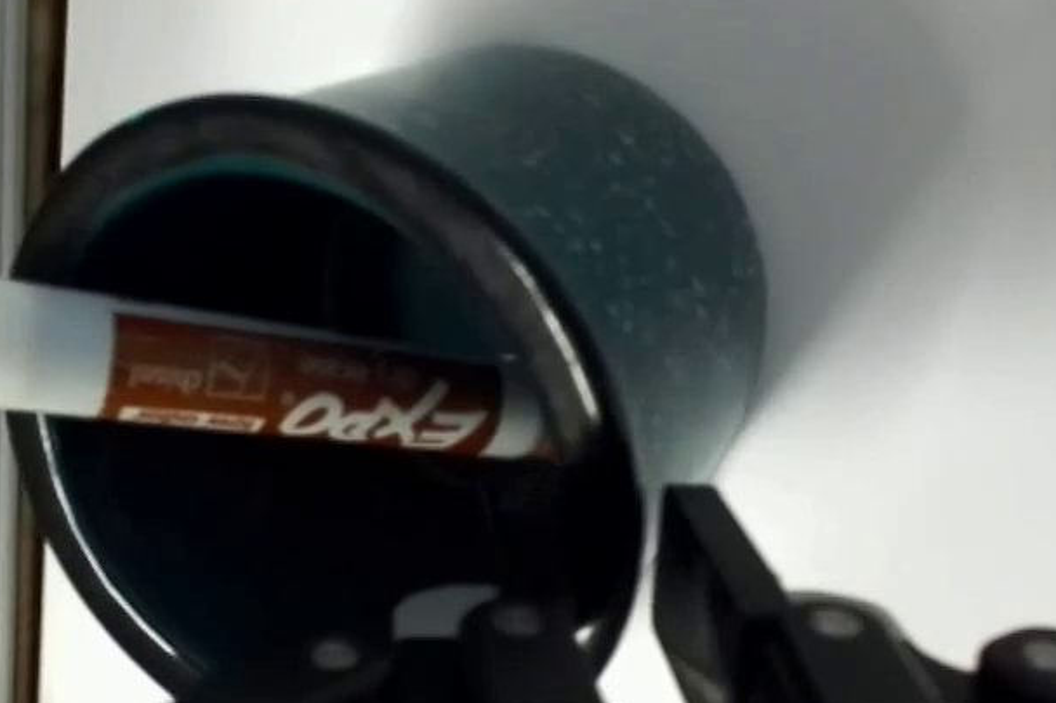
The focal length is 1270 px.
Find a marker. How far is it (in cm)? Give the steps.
Pixel: (263, 361)
Edge pixels: (259, 436), (272, 324)
Span in pixels = sqrt((272 - 259)**2 + (436 - 324)**2) = 113 px
Physical span ~ 1.7 cm
Distance from the camera = focal length * physical span / span in pixels = 1270 * 1.7 / 113 = 19.1 cm
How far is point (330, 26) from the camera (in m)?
0.252
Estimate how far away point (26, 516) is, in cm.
34.9
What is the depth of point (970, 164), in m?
0.206
